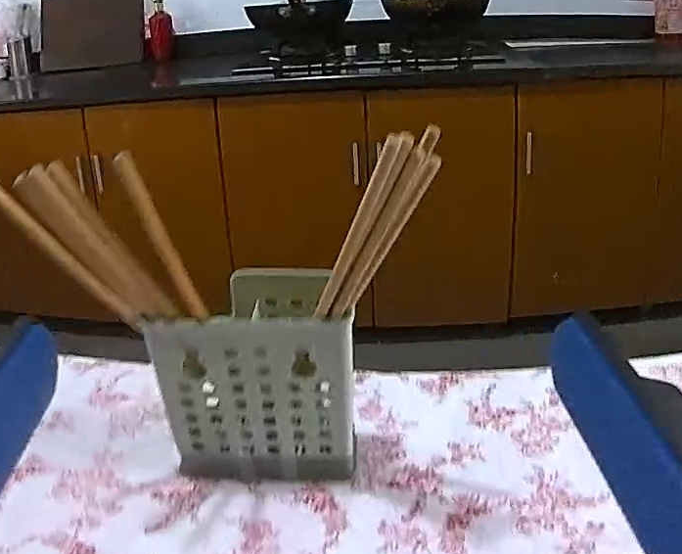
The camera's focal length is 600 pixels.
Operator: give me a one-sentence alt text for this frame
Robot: A gripper's blue fingers reach toward a chopstick holder on a table in a kitchen with wooden cabinets.
Operator: How much deeper does the surface at column 44, row 41 sit in the image than the surface at column 485, row 53?
Robot: It's 0.3 m farther away.
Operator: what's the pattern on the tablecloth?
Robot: reddish-pink floral print on white
Operator: Are the camera and the pale perforated utensil holder at pixel column 265, row 400 separated by more than 0.17 m? Write 1 for yes and 0 for no.
Robot: 1
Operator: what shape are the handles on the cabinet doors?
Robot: They're thin, straight vertical bars.
